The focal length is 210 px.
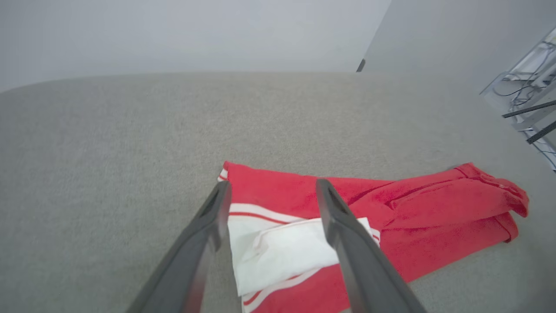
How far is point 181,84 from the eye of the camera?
35.8 centimetres

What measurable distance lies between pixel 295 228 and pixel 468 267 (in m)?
0.26

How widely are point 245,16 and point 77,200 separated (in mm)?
507

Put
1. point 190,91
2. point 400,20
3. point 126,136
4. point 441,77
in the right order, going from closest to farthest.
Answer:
point 126,136, point 190,91, point 441,77, point 400,20

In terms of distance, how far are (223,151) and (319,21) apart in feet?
1.63

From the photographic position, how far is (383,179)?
309 mm

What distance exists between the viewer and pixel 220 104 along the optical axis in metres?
0.34

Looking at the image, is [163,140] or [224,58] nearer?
[163,140]

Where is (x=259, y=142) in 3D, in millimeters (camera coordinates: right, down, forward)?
(-28, -32, 304)

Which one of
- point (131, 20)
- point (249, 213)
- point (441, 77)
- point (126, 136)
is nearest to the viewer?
point (249, 213)

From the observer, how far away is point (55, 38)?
423 millimetres

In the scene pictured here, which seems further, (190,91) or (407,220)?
(190,91)

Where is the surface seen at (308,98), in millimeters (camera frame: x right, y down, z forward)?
(52, -120, 382)

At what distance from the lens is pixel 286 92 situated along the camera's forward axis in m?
0.39

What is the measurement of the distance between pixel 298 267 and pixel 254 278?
4.1 centimetres

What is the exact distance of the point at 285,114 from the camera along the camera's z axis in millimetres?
346

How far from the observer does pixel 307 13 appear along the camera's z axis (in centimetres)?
54.0

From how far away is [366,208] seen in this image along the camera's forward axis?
0.790ft

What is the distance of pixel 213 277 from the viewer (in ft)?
0.69

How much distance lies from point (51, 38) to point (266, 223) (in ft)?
2.03

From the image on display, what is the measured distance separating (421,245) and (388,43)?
30.86 inches

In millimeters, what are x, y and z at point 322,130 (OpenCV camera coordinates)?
(70, -55, 339)

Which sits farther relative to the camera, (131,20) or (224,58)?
(224,58)
